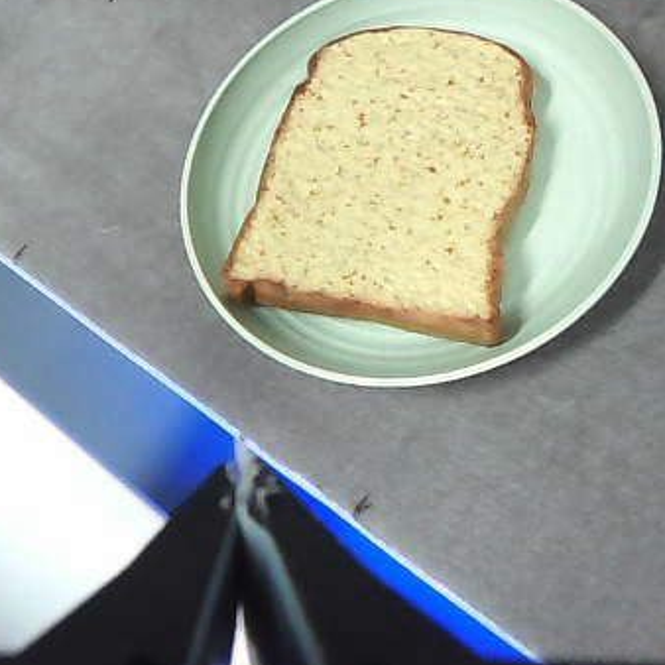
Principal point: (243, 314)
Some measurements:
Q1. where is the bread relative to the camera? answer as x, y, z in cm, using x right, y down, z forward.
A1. (6.4, -5.9, 37.4)

